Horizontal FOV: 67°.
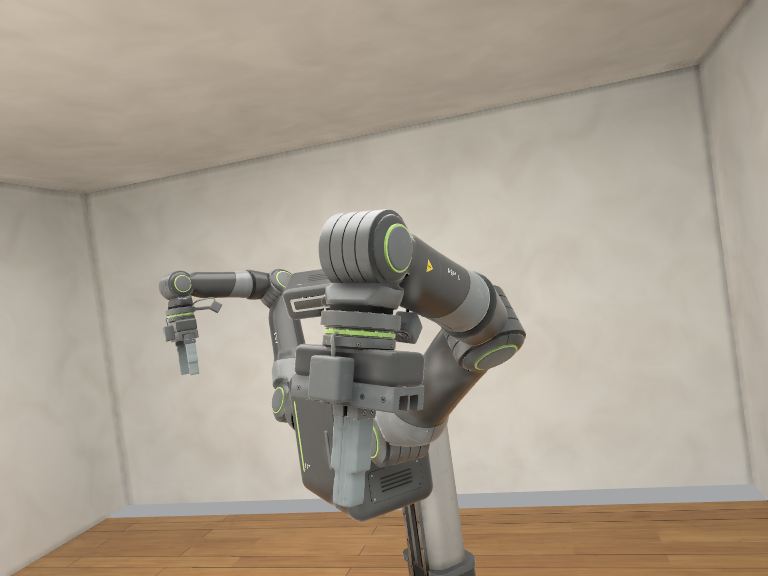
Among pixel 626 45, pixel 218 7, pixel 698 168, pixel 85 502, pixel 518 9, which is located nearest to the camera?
pixel 218 7

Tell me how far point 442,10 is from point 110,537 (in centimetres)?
407.1

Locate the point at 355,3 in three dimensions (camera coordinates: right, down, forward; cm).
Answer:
(-10.7, -106.8, 218.4)

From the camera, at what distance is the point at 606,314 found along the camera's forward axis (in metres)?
3.766

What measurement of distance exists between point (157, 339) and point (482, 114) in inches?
119.69

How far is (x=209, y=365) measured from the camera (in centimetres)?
456.0

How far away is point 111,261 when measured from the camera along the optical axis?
475.4 cm

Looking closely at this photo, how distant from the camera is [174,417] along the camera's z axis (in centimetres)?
466.7

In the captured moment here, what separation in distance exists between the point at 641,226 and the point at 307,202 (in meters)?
2.284

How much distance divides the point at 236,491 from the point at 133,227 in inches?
88.77

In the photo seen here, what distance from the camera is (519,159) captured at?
3.862 meters

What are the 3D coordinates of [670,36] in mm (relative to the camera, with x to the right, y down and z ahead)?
(1478, -1297, 3000)

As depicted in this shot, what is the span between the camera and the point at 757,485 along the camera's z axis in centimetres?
351.0

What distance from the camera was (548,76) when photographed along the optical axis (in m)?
3.384

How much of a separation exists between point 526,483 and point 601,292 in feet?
4.543

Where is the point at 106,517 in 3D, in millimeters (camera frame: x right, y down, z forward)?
(-2183, 1805, 4575)

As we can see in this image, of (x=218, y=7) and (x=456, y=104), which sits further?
(x=456, y=104)

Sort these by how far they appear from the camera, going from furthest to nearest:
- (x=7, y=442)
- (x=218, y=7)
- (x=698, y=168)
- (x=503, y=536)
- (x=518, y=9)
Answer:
(x=7, y=442) → (x=698, y=168) → (x=503, y=536) → (x=518, y=9) → (x=218, y=7)

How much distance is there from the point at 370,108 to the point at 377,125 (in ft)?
1.339

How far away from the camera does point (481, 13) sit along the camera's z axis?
2420 mm

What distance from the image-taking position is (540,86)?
11.673 feet

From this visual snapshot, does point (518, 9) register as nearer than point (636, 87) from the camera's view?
Yes

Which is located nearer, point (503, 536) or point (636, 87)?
point (503, 536)
